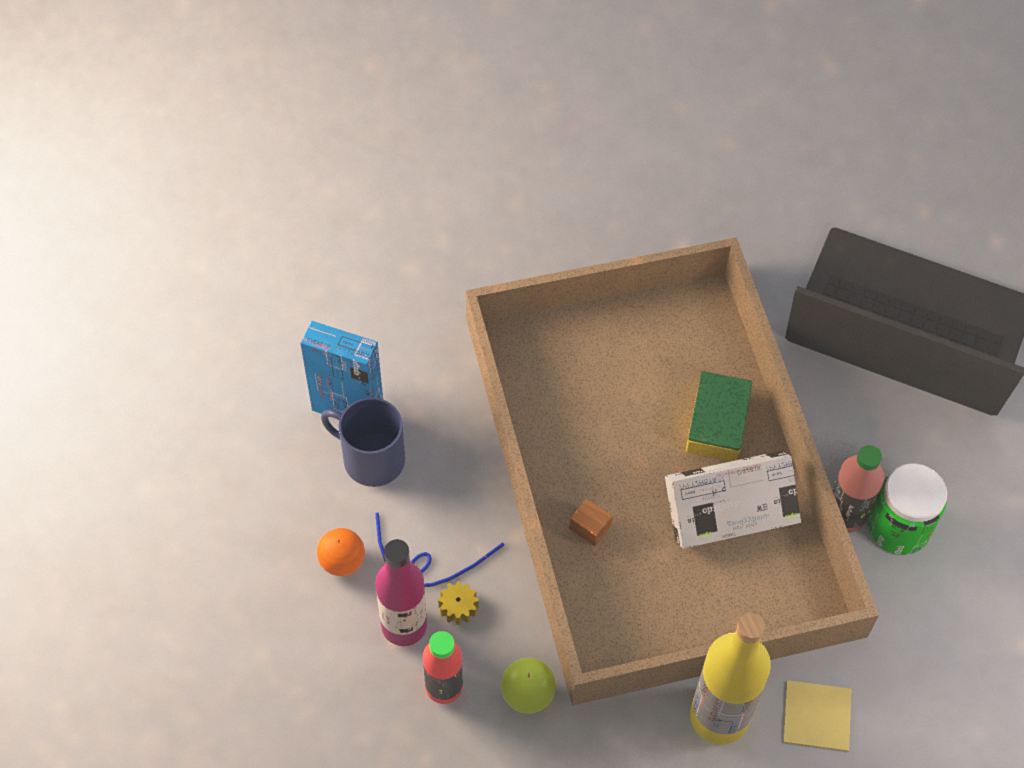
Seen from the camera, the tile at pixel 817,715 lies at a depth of 220cm.
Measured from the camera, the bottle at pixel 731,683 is 202cm away.
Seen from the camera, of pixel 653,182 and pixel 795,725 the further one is pixel 653,182.
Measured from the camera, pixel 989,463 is 239cm away.
